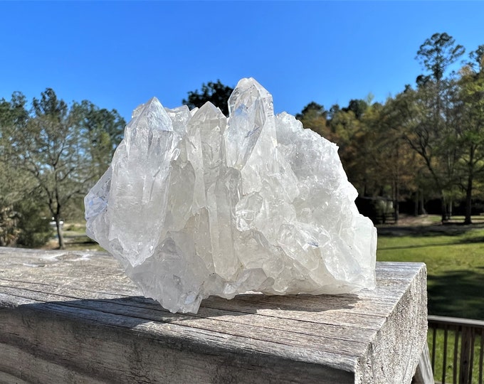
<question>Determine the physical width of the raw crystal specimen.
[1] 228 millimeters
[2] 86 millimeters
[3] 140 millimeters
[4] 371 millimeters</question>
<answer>3</answer>
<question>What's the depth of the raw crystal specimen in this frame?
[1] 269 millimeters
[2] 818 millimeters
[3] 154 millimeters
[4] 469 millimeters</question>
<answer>1</answer>
